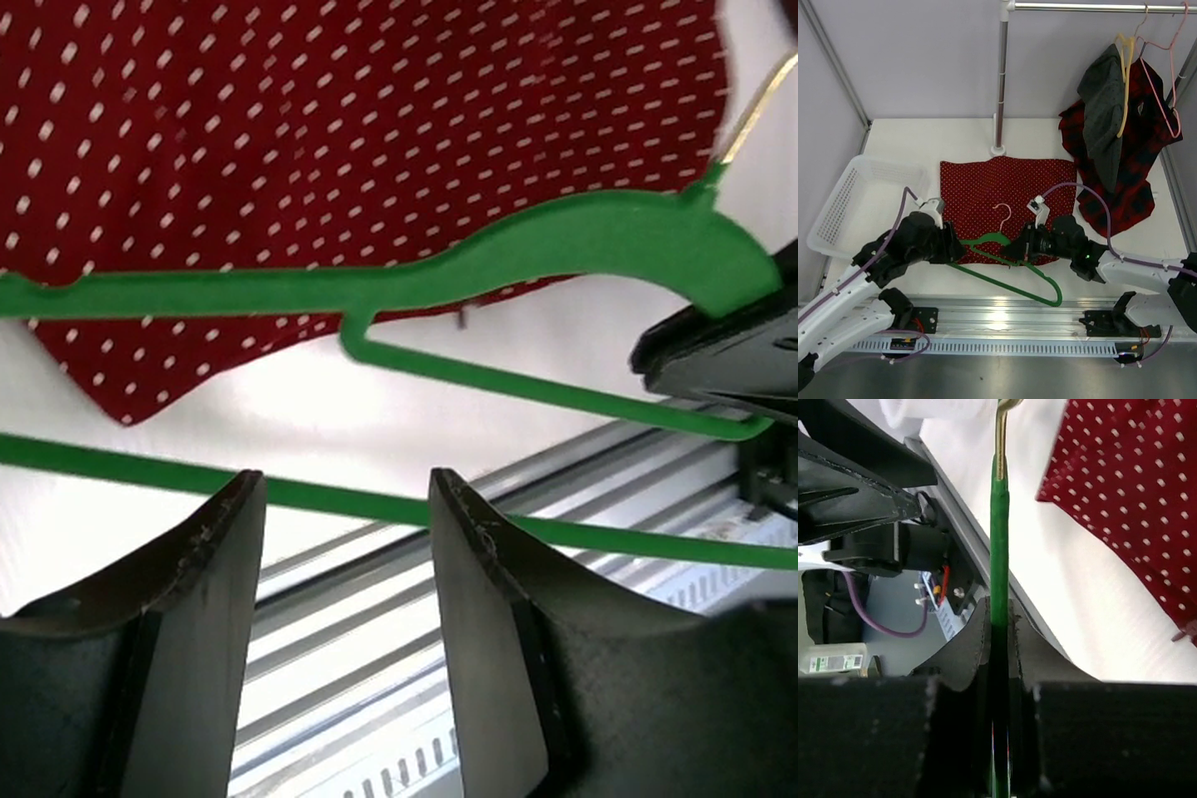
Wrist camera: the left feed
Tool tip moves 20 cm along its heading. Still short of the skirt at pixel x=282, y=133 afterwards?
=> no
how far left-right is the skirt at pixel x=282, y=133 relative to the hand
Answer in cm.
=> left: 2.4 cm
